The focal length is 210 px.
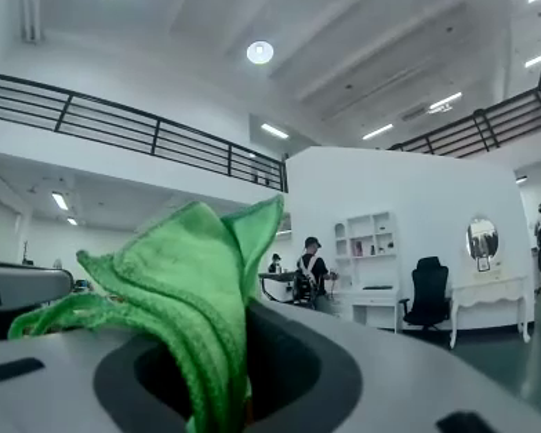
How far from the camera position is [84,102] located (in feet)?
6.726

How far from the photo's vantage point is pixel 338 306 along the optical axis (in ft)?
9.402

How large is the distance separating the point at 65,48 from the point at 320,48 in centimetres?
535.1

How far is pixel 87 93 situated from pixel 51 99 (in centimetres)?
61.3

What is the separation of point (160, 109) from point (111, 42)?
1.754 m

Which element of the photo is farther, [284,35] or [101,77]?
[284,35]

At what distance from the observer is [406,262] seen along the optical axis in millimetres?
2744

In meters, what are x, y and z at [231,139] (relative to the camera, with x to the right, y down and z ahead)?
(-0.785, -1.584, 4.033)

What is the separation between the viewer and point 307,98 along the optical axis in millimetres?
5574

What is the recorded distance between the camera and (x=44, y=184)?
240.0 centimetres

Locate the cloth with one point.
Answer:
[191, 287]

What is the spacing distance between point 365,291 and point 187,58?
5298 millimetres

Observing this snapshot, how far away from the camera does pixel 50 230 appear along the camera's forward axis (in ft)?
13.932

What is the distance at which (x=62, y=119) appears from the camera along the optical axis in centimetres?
176.5

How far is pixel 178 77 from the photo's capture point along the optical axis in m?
3.275

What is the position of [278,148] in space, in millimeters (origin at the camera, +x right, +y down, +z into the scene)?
(289, -2248, 6661)

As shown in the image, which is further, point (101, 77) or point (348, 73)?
point (348, 73)

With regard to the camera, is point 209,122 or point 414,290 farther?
point 209,122
